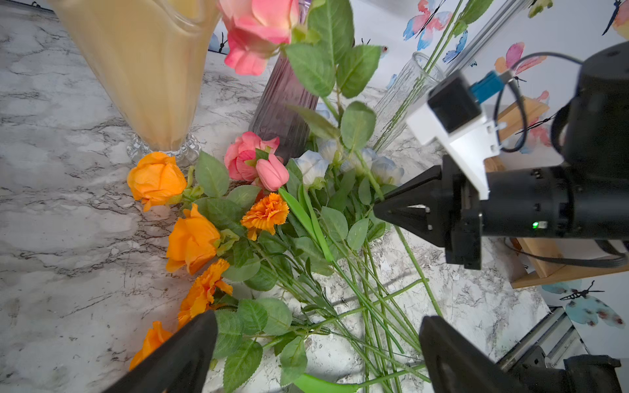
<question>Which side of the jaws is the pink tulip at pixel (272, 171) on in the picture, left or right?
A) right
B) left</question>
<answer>B</answer>
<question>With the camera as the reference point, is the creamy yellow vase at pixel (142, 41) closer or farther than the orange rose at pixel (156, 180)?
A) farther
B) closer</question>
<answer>B</answer>
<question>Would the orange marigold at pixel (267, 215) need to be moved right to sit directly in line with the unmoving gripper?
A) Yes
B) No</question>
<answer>A</answer>
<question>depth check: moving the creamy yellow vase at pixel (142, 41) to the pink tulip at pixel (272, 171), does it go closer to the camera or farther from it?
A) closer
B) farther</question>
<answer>B</answer>
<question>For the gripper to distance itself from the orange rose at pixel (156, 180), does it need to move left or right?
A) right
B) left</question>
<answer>A</answer>
